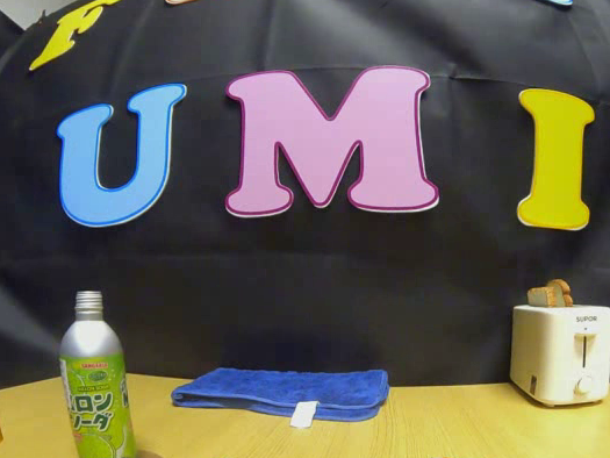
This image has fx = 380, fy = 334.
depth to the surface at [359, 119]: 675 millimeters
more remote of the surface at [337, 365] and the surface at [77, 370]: the surface at [337, 365]
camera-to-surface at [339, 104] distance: 686 millimeters
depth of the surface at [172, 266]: 740 millimeters
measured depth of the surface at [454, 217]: 647 millimeters
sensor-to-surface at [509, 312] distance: 627 millimeters
